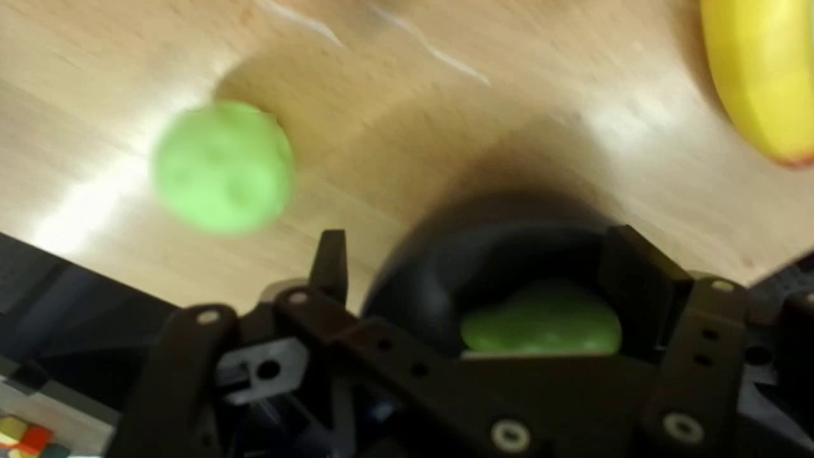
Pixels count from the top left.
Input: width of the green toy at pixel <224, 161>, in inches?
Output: Approximately 2.5 inches.
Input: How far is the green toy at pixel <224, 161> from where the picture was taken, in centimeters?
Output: Approximately 20.3 centimeters.
